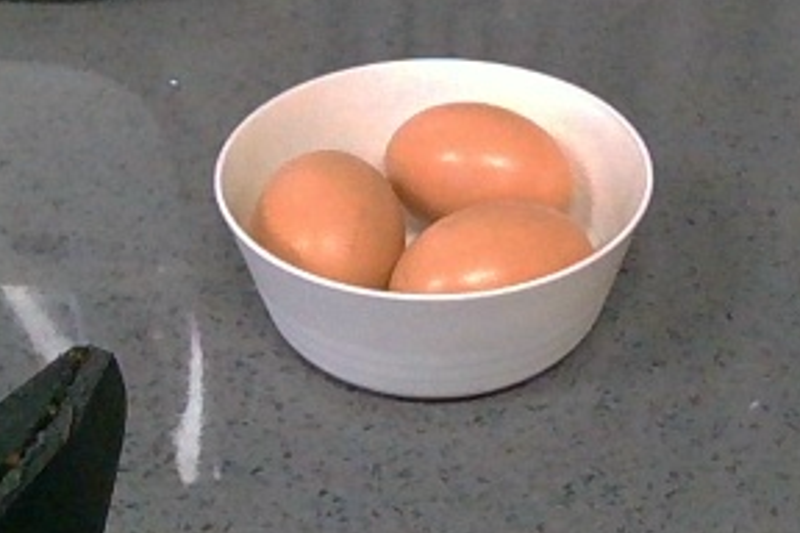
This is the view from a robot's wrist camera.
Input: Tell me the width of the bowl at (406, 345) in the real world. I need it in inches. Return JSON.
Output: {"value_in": 4.3}
